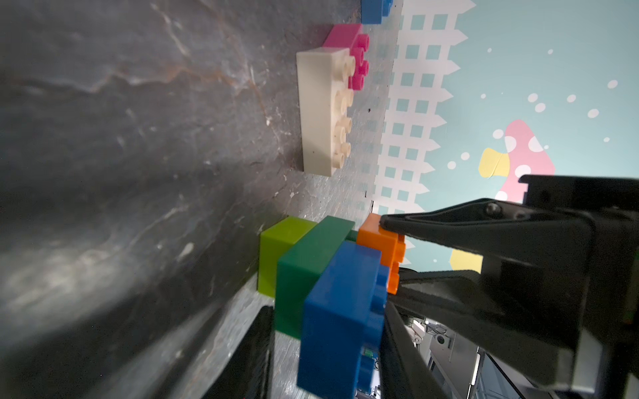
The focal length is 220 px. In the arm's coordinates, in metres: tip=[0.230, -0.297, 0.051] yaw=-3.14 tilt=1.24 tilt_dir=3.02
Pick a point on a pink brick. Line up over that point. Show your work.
Pink brick: pixel (344, 36)
Spot straight below the gripper: (298, 311)
Gap right in the image ≈ 0.116 m
Gap up in the image ≈ 0.094 m
Image right, in the arm's axes = (cos(yaw), sin(yaw)) = (cos(-3.14), sin(-3.14)) = (-1.000, -0.002)
Image up, in the arm's axes = (-sin(yaw), cos(yaw)) = (0.002, -1.000)
Move = gap right * image right + gap up * image up = 0.116 * (-1.000, -0.002) + 0.094 * (0.002, -1.000) = (-0.116, -0.094) m
New position = tip + move = (0.230, -0.297) + (-0.116, -0.094) = (0.114, -0.391) m
Length of the move = sqrt((-0.116)^2 + (-0.094)^2) = 0.149 m
Lined up before moving (within 0.02 m)? 0.149 >= 0.02, so no
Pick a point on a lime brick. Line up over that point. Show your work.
Lime brick: pixel (280, 237)
Spot straight below the gripper: (298, 311)
Gap right in the image ≈ 0.020 m, after correcting for the viewing angle (in raw pixels, the point is left of the landing spot)
Gap up in the image ≈ 0.017 m
Image right, in the arm's axes = (cos(yaw), sin(yaw)) = (cos(-3.14), sin(-3.14)) = (-1.000, -0.002)
Image up, in the arm's axes = (-sin(yaw), cos(yaw)) = (0.002, -1.000)
Move = gap right * image right + gap up * image up = 0.020 * (-1.000, -0.002) + 0.017 * (0.002, -1.000) = (-0.020, -0.017) m
New position = tip + move = (0.230, -0.297) + (-0.020, -0.017) = (0.210, -0.314) m
Length of the move = sqrt((-0.020)^2 + (-0.017)^2) = 0.026 m
Lined up before moving (within 0.02 m)? 0.026 >= 0.02, so no
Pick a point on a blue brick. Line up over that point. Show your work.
Blue brick: pixel (344, 304)
Spot straight below the gripper: (298, 311)
Gap right in the image ≈ -0.002 m
Gap up in the image ≈ 0.019 m
Image right, in the arm's axes = (cos(yaw), sin(yaw)) = (cos(-3.14), sin(-3.14)) = (-1.000, -0.002)
Image up, in the arm's axes = (-sin(yaw), cos(yaw)) = (0.002, -1.000)
Move = gap right * image right + gap up * image up = -0.002 * (-1.000, -0.002) + 0.019 * (0.002, -1.000) = (0.002, -0.019) m
New position = tip + move = (0.230, -0.297) + (0.002, -0.019) = (0.232, -0.316) m
Length of the move = sqrt(0.002^2 + (-0.019)^2) = 0.019 m
Lined up before moving (within 0.02 m)? 0.019 < 0.02, so yes
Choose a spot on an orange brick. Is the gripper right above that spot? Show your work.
Orange brick: pixel (378, 238)
Spot straight below the gripper: (298, 311)
Gap right in the image ≈ 0.048 m
Gap up in the image ≈ 0.004 m
Image right, in the arm's axes = (cos(yaw), sin(yaw)) = (cos(-3.14), sin(-3.14)) = (-1.000, -0.002)
Image up, in the arm's axes = (-sin(yaw), cos(yaw)) = (0.002, -1.000)
Move = gap right * image right + gap up * image up = 0.048 * (-1.000, -0.002) + 0.004 * (0.002, -1.000) = (-0.048, -0.004) m
New position = tip + move = (0.230, -0.297) + (-0.048, -0.004) = (0.182, -0.301) m
Length of the move = sqrt((-0.048)^2 + (-0.004)^2) = 0.048 m
Lined up (within 0.02 m)? 0.048 >= 0.02, so no
